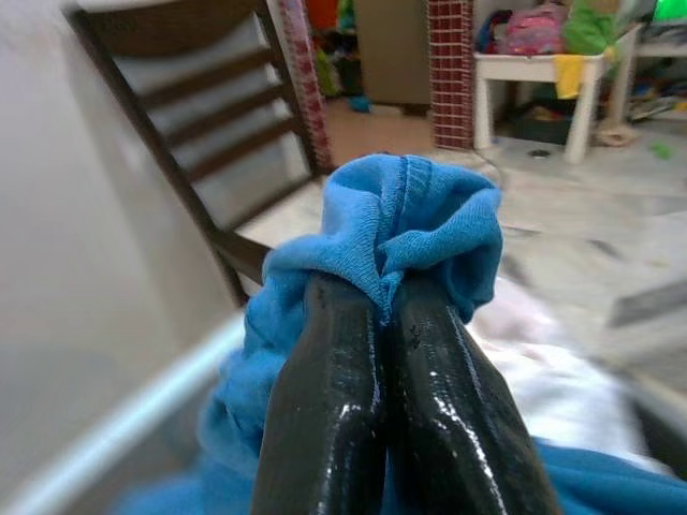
### Is point (98, 39) nearer the camera than point (289, 165) is?
Yes

### I'd like the distance from the camera to point (102, 50). [millimeters] Tell me briefly.
Its depth is about 738 mm.

### Who is nearer to the camera, point (171, 133) or point (427, 347)? Tell me briefly.
Point (427, 347) is closest.

### Give me the direct distance from point (98, 39) to point (332, 208). [millimeters] Tell me briefly.
Roughly 835 mm.

### What's the 3D distance point (427, 347) to point (171, 133) in millimeters? Tell me briefly.
Around 874 mm, point to point.

### Of point (332, 208) and point (536, 322), is the latter farther from the camera?
Yes

